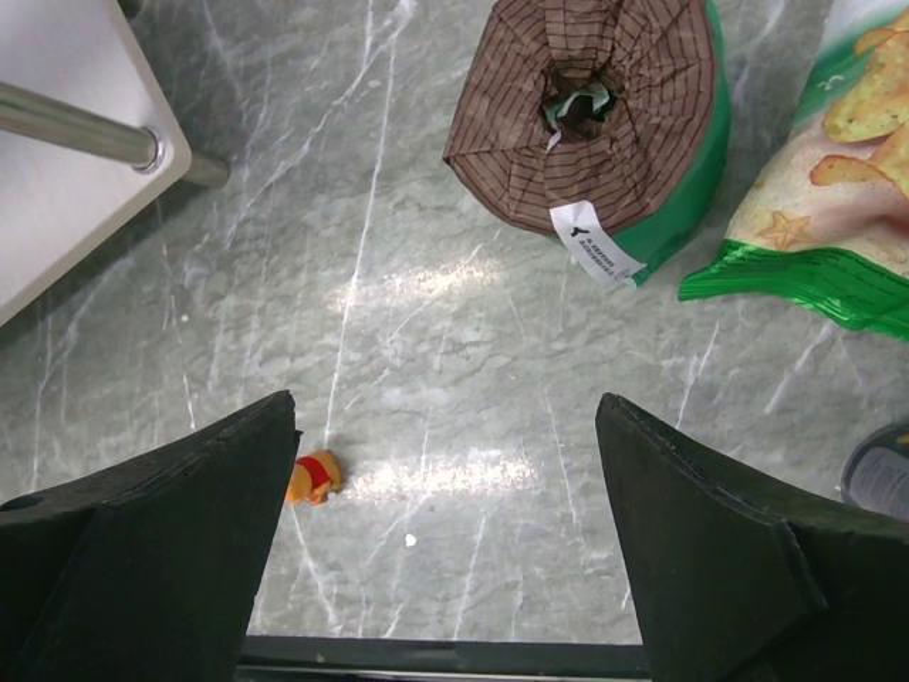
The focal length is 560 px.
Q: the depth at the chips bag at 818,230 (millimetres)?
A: 238 millimetres
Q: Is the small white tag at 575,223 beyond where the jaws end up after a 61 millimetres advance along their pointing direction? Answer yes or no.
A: yes
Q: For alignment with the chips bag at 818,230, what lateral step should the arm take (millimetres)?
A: 157 millimetres right
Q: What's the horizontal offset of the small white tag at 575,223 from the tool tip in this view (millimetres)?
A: 51 millimetres right
